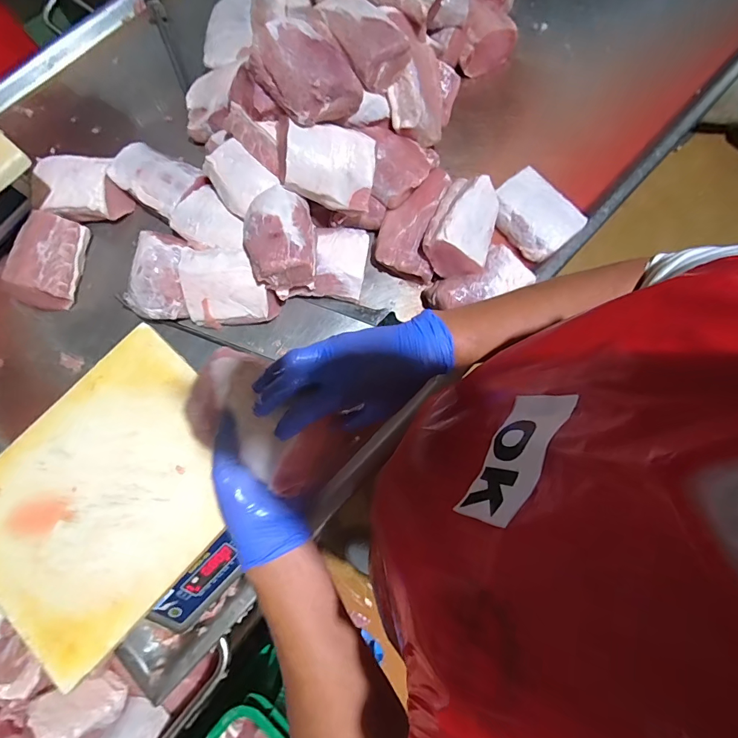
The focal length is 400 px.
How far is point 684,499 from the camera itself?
16.0cm

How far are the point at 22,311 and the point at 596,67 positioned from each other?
156.1cm

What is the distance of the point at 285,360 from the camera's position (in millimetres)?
376

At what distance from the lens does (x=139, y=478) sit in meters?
0.547

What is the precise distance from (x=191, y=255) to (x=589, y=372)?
65.0 centimetres

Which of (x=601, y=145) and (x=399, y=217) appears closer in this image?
(x=399, y=217)

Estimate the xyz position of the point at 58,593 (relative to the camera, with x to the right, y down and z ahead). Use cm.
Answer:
(-39.5, 28.6, 51.1)

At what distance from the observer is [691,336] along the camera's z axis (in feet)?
0.739

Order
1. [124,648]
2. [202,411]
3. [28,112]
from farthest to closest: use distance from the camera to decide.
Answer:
[28,112] > [124,648] > [202,411]

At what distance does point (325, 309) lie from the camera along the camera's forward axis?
29.14 inches

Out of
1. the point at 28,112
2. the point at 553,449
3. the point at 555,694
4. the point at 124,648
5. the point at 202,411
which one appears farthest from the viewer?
the point at 28,112

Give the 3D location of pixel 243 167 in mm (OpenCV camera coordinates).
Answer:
(-218, -350, 698)

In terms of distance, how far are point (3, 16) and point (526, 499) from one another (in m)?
1.375

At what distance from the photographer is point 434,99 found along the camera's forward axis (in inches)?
29.44

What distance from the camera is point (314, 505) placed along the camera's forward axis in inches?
25.06

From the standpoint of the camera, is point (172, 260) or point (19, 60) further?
point (19, 60)

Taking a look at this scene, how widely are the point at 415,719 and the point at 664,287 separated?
28.1 cm

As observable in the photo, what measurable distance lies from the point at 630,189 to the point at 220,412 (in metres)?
0.828

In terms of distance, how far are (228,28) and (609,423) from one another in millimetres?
1050

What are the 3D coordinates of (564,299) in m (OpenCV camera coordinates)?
(0.191, -0.068, 0.393)

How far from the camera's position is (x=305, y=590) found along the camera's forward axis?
366mm

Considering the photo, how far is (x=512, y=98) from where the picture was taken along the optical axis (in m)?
0.896
